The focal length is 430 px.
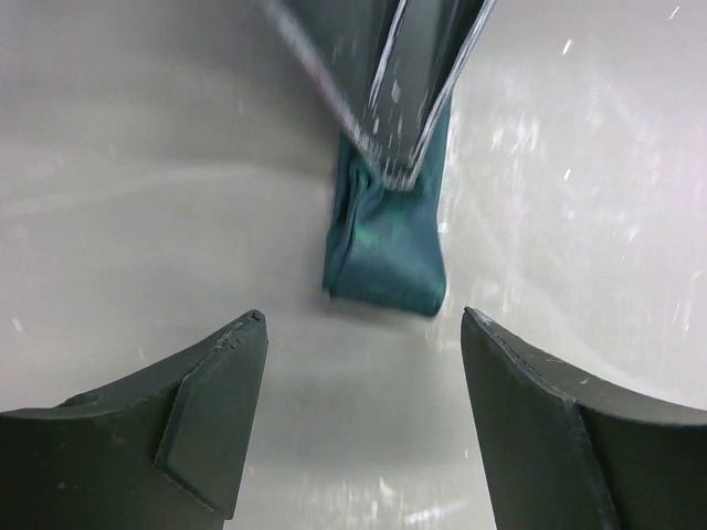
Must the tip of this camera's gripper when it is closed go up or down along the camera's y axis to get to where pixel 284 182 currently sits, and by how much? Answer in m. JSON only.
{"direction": "up", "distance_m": 0.053}

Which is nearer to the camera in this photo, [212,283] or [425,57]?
[425,57]

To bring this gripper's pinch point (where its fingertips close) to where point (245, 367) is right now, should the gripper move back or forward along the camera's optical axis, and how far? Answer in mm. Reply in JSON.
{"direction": "back", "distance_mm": 24}

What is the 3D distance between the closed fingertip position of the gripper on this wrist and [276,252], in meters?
0.05

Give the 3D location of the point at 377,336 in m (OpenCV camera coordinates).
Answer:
(0.007, 0.029, 0.177)

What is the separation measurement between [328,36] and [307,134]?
5.8 centimetres

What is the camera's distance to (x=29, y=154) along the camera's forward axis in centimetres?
16.9

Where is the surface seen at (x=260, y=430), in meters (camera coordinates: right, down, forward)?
(-0.040, 0.066, 0.174)

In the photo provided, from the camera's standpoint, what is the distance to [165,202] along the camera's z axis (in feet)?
0.57

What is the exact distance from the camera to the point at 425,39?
126 millimetres

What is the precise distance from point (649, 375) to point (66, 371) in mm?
241

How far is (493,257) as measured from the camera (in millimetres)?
180

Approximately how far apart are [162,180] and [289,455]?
0.12 metres

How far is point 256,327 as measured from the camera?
0.14 meters

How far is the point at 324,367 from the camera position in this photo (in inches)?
6.91

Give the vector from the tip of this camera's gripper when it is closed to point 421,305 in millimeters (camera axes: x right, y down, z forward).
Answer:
(21, -5, 6)

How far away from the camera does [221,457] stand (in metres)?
0.10

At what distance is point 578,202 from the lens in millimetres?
183

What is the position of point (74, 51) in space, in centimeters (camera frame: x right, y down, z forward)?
(-11.4, -8.6, 17.1)

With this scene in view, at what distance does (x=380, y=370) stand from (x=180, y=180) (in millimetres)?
112

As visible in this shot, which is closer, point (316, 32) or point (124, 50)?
point (316, 32)

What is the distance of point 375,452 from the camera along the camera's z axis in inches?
6.94

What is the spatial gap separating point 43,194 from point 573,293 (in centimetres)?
22.0

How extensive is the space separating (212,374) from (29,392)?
0.12 meters
